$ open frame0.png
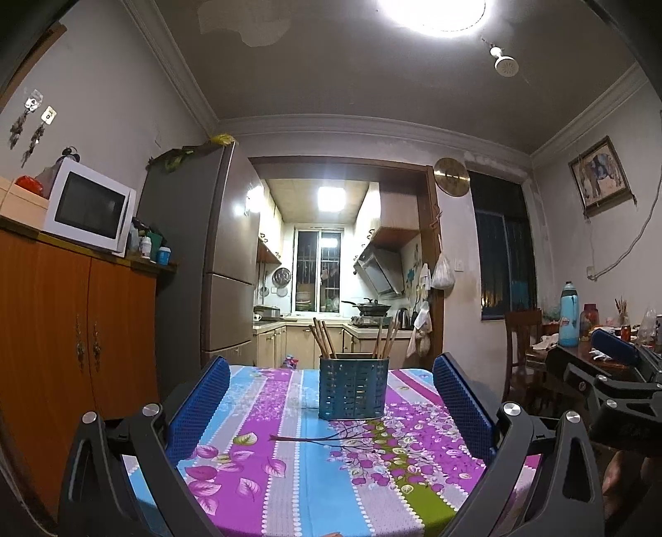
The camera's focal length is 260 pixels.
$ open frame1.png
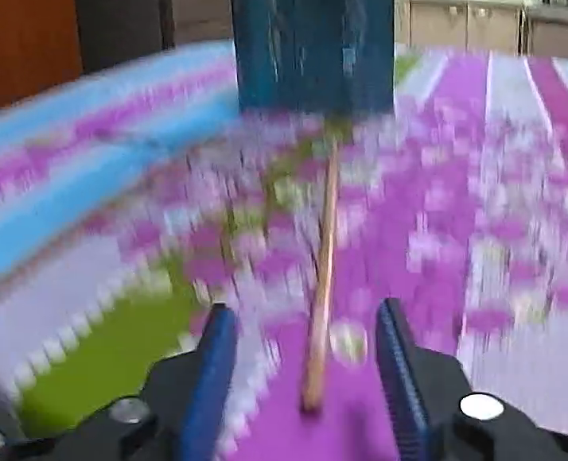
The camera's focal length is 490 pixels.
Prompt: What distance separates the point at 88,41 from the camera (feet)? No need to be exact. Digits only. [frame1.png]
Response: 4

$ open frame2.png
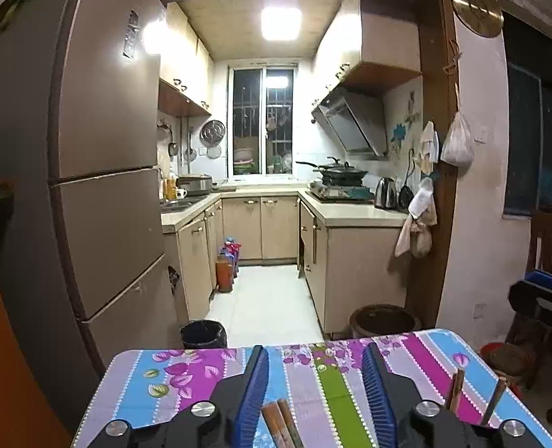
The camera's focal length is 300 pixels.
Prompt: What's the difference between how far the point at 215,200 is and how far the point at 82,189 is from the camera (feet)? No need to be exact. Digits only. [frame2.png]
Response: 7

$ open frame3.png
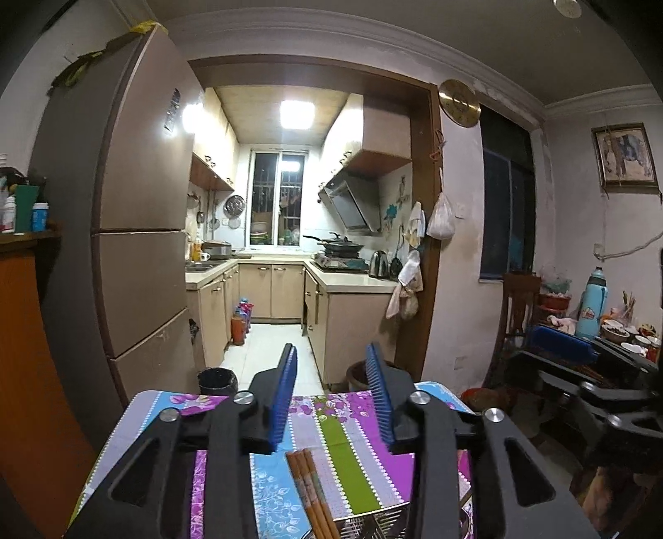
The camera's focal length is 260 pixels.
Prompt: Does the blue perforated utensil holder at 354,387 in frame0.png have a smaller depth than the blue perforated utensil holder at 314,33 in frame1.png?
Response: Nope

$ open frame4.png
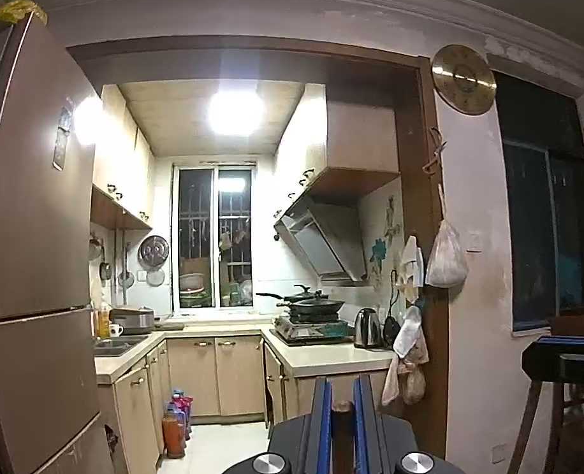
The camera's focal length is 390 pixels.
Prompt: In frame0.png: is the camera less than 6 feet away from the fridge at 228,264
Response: Yep

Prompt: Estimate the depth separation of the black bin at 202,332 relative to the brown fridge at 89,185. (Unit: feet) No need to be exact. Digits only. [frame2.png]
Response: 3

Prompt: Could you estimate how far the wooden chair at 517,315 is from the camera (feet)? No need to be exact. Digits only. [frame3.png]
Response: 5

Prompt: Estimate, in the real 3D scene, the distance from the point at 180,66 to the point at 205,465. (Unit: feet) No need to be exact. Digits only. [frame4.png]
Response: 7

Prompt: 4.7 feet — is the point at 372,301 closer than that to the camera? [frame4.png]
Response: Nope

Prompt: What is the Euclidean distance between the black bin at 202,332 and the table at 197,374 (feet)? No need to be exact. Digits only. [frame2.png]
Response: 4

